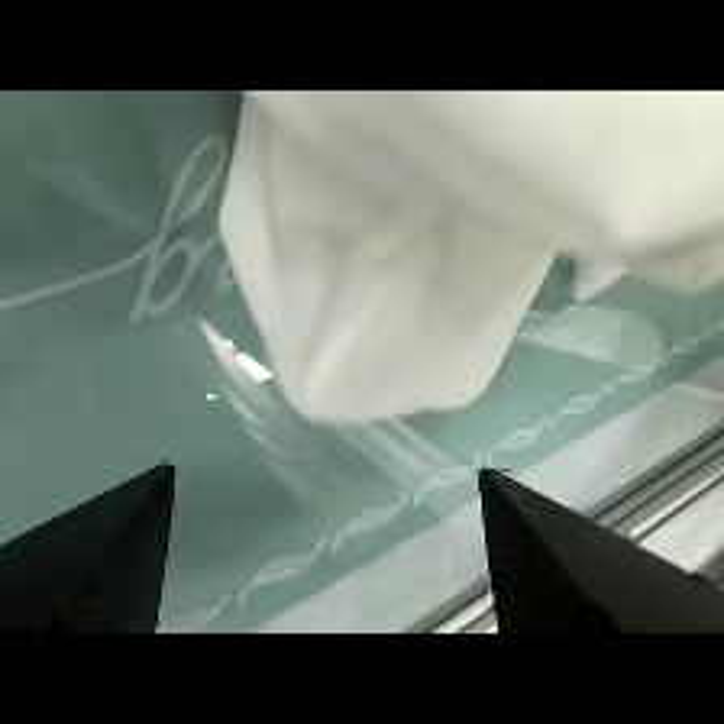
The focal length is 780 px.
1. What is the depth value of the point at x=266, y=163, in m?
0.182
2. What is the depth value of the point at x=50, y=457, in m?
0.179
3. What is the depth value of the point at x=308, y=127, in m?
0.185
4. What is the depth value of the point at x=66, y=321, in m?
0.169
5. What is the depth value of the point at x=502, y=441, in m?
0.286
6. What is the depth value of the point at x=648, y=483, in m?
0.381
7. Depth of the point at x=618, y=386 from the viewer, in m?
0.320
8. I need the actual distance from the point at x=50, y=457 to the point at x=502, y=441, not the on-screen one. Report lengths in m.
0.167
